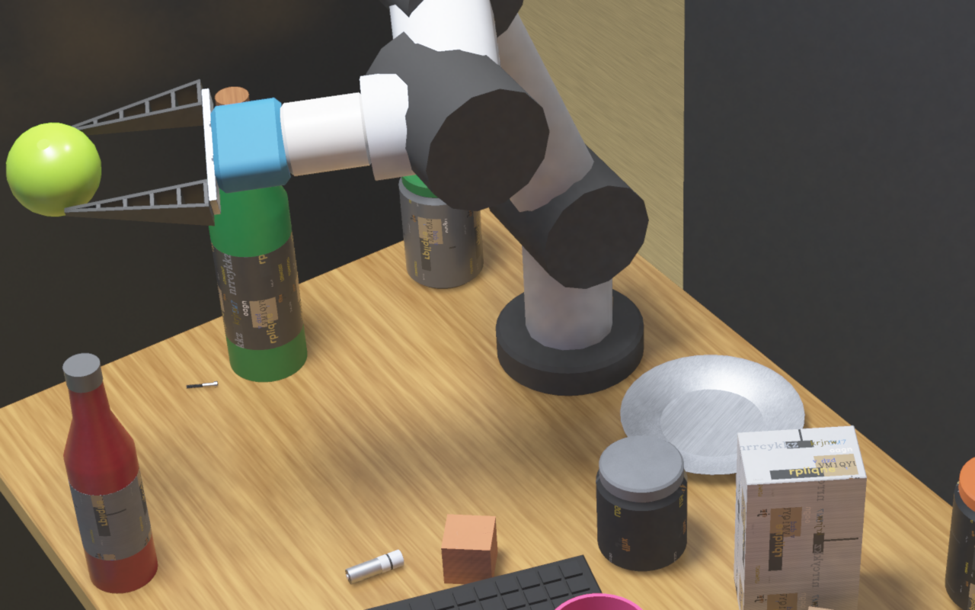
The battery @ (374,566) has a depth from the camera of 1.92 meters.
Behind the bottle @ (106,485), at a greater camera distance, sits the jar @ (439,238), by 0.35 meters.
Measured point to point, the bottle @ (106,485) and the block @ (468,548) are 0.31 meters apart.
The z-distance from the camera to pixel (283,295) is 2.10 meters.
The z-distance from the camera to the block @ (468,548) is 1.89 meters.
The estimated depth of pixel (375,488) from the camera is 2.02 meters.
